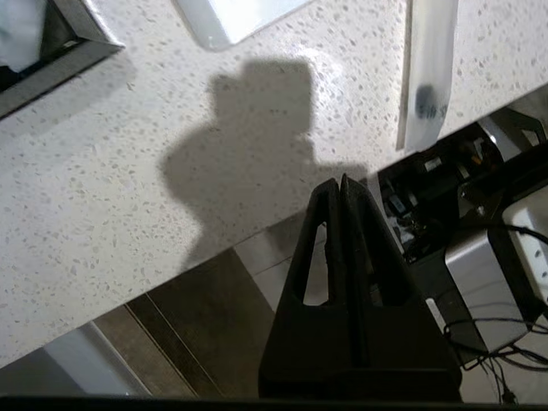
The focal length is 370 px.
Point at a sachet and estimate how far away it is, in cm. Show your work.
Location: (427, 75)
Edge pixels: (403, 75), (451, 78)
Size in the image = sqrt((451 - 403)**2 + (78 - 75)**2) = 48 px
Actual size ~ 3.6 cm
Distance from the camera = focal length * actual size / size in the image = 370 * 3.6 / 48 = 27.8 cm
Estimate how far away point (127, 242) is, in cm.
29.2
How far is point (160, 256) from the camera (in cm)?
29.9
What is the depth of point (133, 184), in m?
0.279
